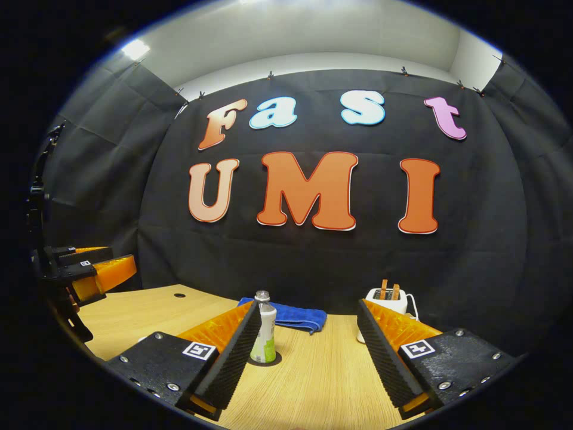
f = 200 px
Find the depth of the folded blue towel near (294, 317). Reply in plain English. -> The folded blue towel near (294, 317) sits 51.6 centimeters from the camera.
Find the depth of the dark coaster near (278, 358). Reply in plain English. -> The dark coaster near (278, 358) sits 31.6 centimeters from the camera.
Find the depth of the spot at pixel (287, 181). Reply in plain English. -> The spot at pixel (287, 181) sits 64.2 centimeters from the camera.
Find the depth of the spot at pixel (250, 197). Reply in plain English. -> The spot at pixel (250, 197) sits 69.4 centimeters from the camera.
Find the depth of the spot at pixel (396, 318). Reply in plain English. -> The spot at pixel (396, 318) sits 9.1 centimeters from the camera.
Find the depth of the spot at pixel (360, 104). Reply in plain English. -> The spot at pixel (360, 104) sits 60.6 centimeters from the camera.
